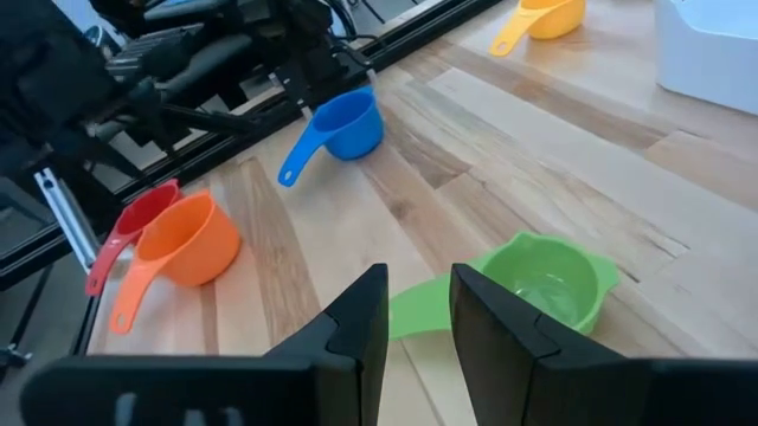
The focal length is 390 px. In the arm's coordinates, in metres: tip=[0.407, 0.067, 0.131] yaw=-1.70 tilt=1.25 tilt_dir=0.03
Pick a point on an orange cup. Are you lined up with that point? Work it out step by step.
Orange cup: at (187, 246)
Going straight down, the gripper lands: below the image
Error right in the image ~ -0.229 m
Error up in the image ~ 0.162 m
Image right, in the arm's axes = (cos(yaw), sin(yaw)) = (cos(-1.70), sin(-1.70)) = (-0.129, -0.992)
Image up, in the arm's axes = (-sin(yaw), cos(yaw)) = (0.992, -0.129)
Move = error right * image right + error up * image up = -0.229 * (-0.129, -0.992) + 0.162 * (0.992, -0.129) = (0.190, 0.206) m
Goal = tip + move = (0.407, 0.067) + (0.190, 0.206) = (0.597, 0.273) m
Distance to move = sqrt(0.190**2 + 0.206**2) = 0.280 m
Lined up (within 0.02 m)? 0.280 >= 0.02, so no
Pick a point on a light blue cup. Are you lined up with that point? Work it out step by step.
Light blue cup: at (361, 129)
Going straight down, the gripper lands: below the image
Error right in the image ~ -0.078 m
Error up in the image ~ 0.291 m
Image right, in the arm's axes = (cos(yaw), sin(yaw)) = (cos(-1.70), sin(-1.70)) = (-0.129, -0.992)
Image up, in the arm's axes = (-sin(yaw), cos(yaw)) = (0.992, -0.129)
Move = error right * image right + error up * image up = -0.078 * (-0.129, -0.992) + 0.291 * (0.992, -0.129) = (0.299, 0.040) m
Goal = tip + move = (0.407, 0.067) + (0.299, 0.040) = (0.706, 0.107) m
Distance to move = sqrt(0.299**2 + 0.040**2) = 0.302 m
Lined up (within 0.02 m)? 0.302 >= 0.02, so no
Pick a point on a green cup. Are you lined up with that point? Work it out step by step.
Green cup: at (557, 276)
Going straight down, the gripper lands: below the image
Error right in the image ~ 0.046 m
Error up in the image ~ 0.080 m
Image right, in the arm's axes = (cos(yaw), sin(yaw)) = (cos(-1.70), sin(-1.70)) = (-0.129, -0.992)
Image up, in the arm's axes = (-sin(yaw), cos(yaw)) = (0.992, -0.129)
Move = error right * image right + error up * image up = 0.046 * (-0.129, -0.992) + 0.080 * (0.992, -0.129) = (0.073, -0.056) m
Goal = tip + move = (0.407, 0.067) + (0.073, -0.056) = (0.480, 0.011) m
Distance to move = sqrt(0.073**2 + (-0.056)**2) = 0.092 m
Lined up (within 0.02 m)? 0.092 >= 0.02, so no
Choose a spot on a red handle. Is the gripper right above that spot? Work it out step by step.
Red handle: at (116, 241)
Going straight down, the gripper lands: below the image
Error right in the image ~ -0.361 m
Error up in the image ~ 0.221 m
Image right, in the arm's axes = (cos(yaw), sin(yaw)) = (cos(-1.70), sin(-1.70)) = (-0.129, -0.992)
Image up, in the arm's axes = (-sin(yaw), cos(yaw)) = (0.992, -0.129)
Move = error right * image right + error up * image up = -0.361 * (-0.129, -0.992) + 0.221 * (0.992, -0.129) = (0.266, 0.330) m
Goal = tip + move = (0.407, 0.067) + (0.266, 0.330) = (0.673, 0.397) m
Distance to move = sqrt(0.266**2 + 0.330**2) = 0.424 m
Lined up (within 0.02 m)? 0.424 >= 0.02, so no
